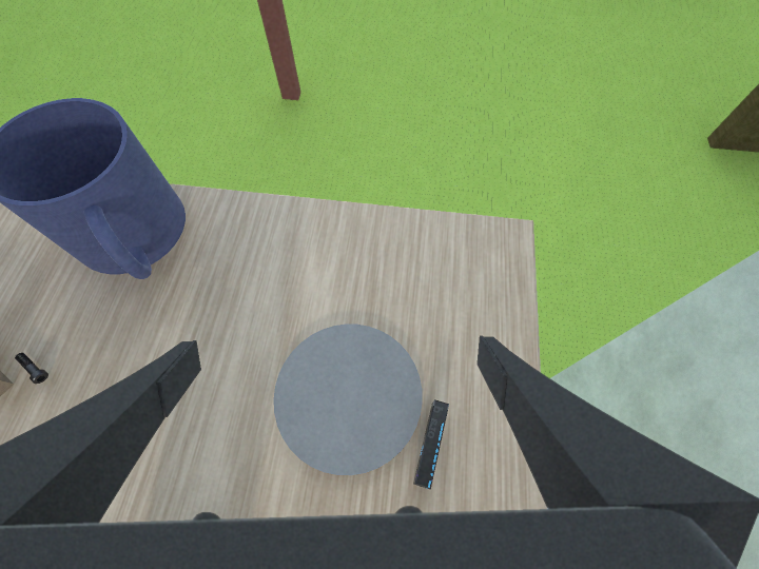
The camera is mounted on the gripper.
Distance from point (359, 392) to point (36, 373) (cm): 22
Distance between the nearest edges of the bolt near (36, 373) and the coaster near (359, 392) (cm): 16
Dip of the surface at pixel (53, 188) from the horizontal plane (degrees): 90
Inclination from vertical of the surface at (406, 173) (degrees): 90
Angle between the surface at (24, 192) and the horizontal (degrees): 90
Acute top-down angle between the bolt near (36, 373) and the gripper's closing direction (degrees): 39
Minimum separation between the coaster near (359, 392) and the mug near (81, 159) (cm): 11
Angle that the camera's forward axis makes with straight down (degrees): 26
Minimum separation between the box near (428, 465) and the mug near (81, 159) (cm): 21
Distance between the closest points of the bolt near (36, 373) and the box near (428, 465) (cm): 25
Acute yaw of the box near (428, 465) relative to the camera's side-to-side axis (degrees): 73
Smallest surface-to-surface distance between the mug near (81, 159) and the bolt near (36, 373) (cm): 7
